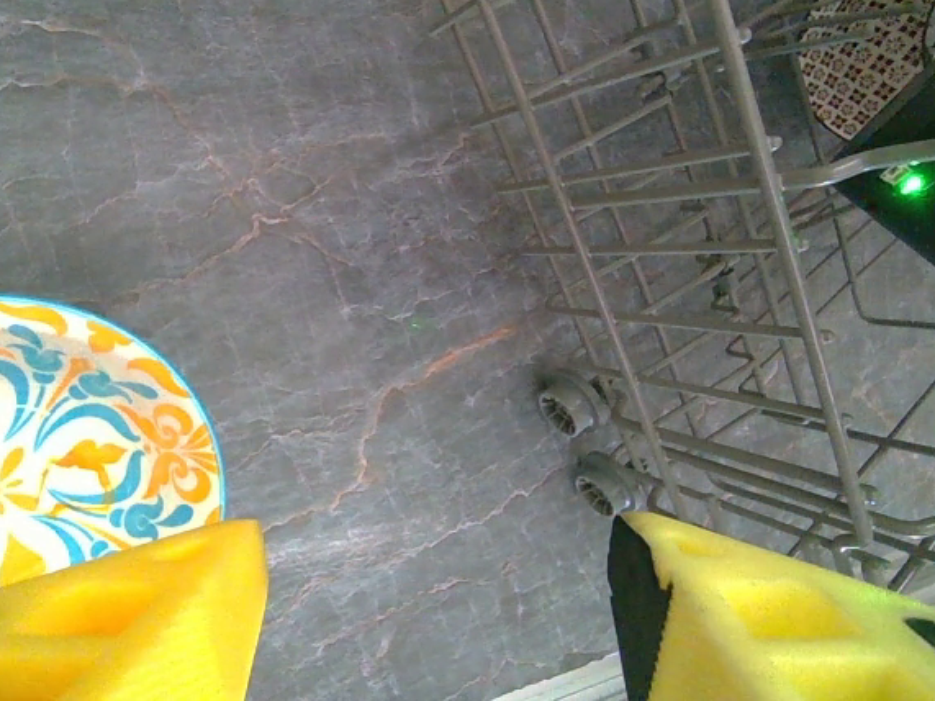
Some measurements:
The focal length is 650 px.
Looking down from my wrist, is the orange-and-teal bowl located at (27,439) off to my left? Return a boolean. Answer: True
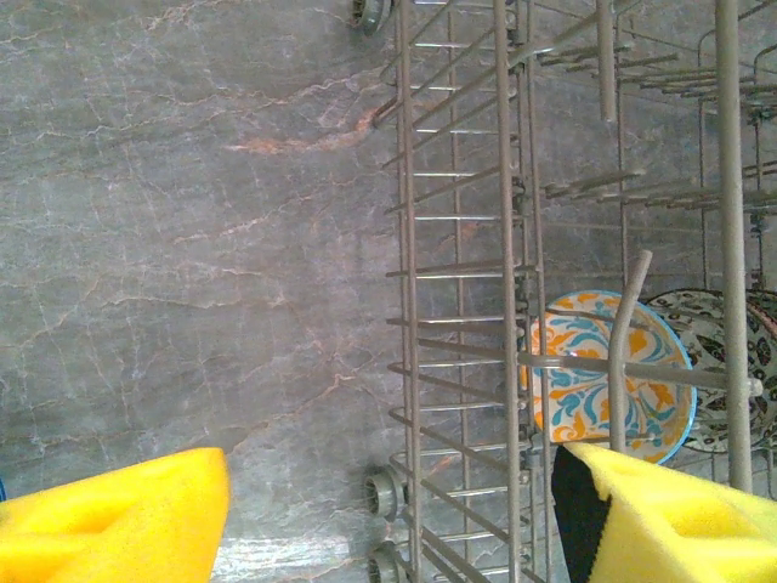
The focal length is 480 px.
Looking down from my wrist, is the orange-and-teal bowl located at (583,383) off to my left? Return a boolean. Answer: False
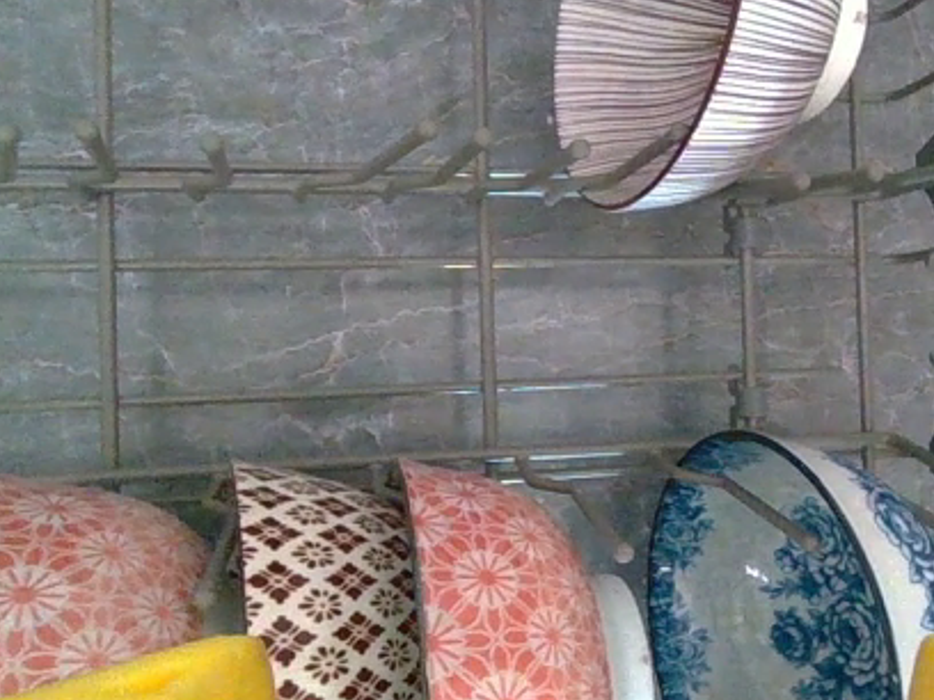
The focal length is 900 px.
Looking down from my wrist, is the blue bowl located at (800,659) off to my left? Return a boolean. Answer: False
